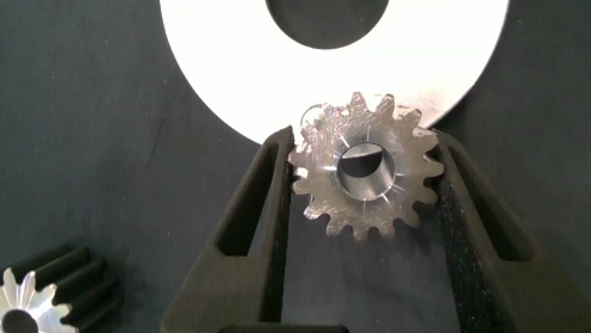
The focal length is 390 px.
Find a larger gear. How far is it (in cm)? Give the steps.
Position in the image: (371, 199)
Edge pixels: (355, 93), (375, 226)
Size in the image = √((375 - 355)² + (226 - 93)²) = 134 px
Actual size ≈ 3.6 cm
Depth = focal length · actual size / size in the image = 390 · 3.6 / 134 = 10.5 cm
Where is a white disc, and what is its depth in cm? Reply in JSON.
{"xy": [260, 76], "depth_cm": 15.5}
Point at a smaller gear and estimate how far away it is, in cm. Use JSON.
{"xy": [45, 315], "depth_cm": 15.4}
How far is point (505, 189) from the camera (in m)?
0.162
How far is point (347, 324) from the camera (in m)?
0.174
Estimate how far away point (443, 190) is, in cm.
10.4
